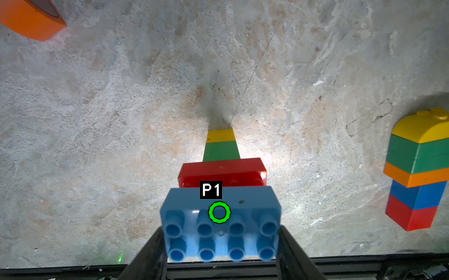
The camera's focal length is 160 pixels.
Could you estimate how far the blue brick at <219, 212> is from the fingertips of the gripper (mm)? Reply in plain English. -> Distance is 22 mm.
